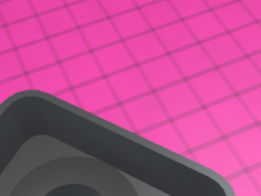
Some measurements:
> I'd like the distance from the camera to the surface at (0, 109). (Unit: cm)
16.2
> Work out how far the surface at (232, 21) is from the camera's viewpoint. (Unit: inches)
9.7
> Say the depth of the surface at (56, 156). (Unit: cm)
18.8
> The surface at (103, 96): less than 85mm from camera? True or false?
False.
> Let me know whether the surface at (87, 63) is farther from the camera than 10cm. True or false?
True.
